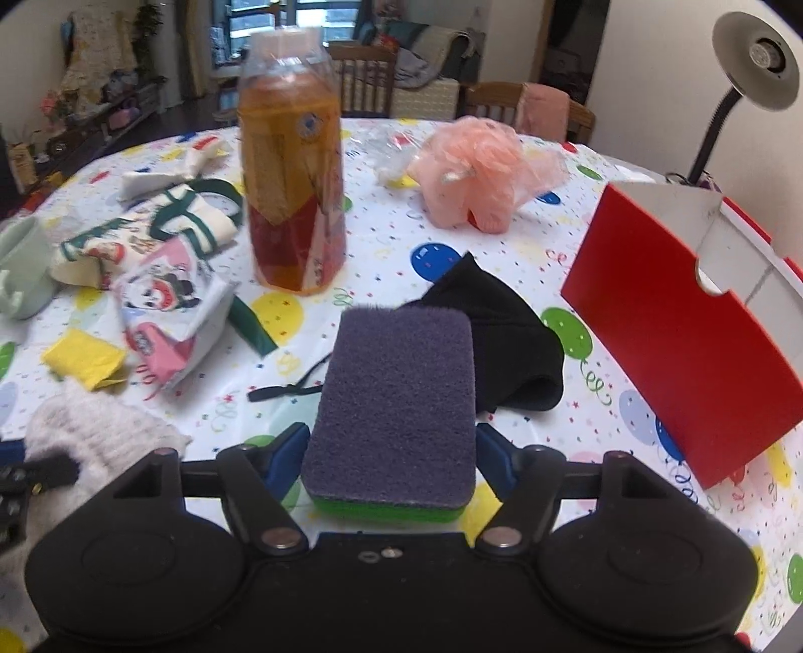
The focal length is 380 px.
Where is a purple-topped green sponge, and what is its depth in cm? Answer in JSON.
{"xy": [391, 443], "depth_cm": 13.8}
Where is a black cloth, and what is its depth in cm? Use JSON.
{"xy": [517, 352], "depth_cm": 21.4}
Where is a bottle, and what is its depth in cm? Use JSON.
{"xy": [288, 112], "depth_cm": 16.8}
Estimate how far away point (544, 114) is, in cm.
88.2
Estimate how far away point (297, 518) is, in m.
0.167
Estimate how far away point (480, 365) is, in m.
0.216
